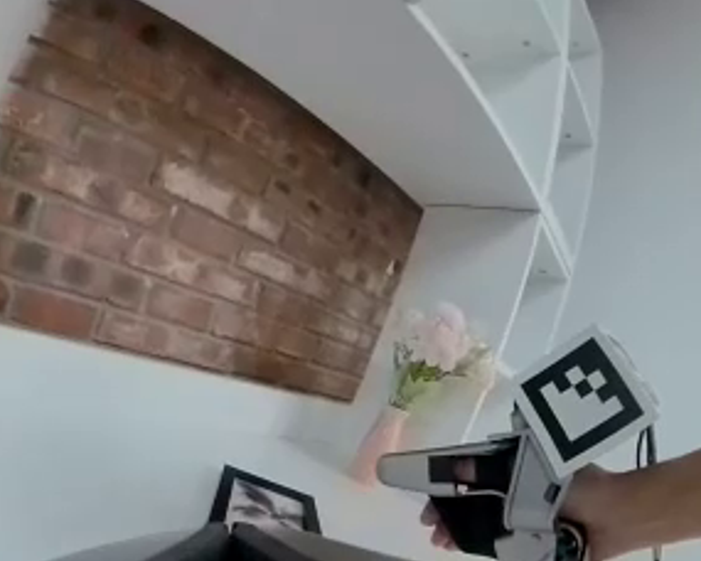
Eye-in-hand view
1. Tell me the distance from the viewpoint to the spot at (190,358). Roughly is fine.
54 centimeters
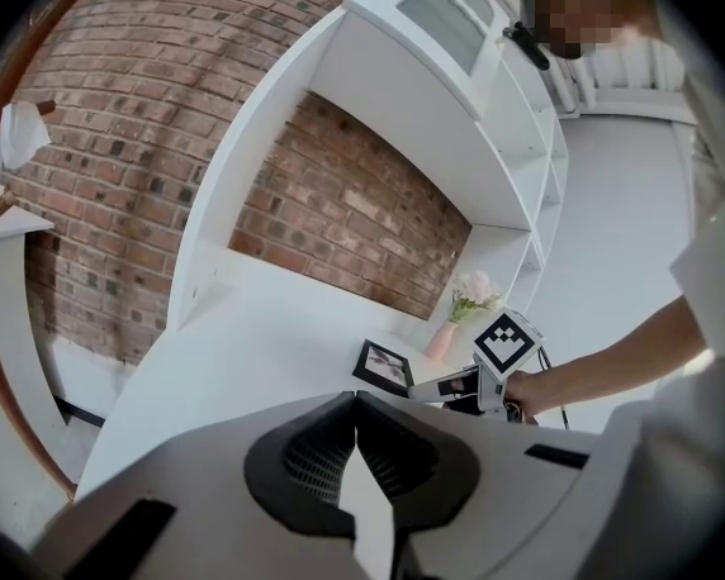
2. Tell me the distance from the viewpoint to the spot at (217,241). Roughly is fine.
26 centimeters
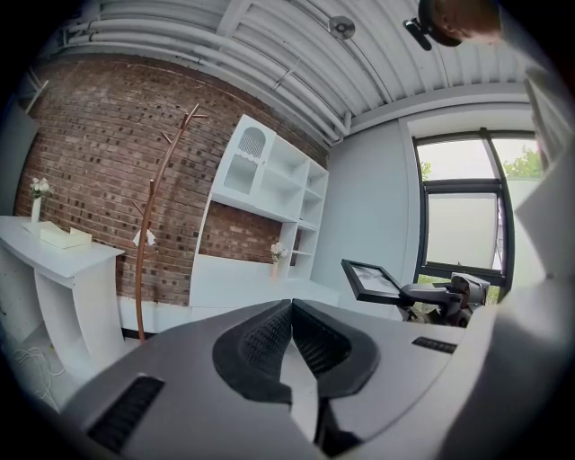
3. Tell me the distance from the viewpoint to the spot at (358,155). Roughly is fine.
147 centimeters
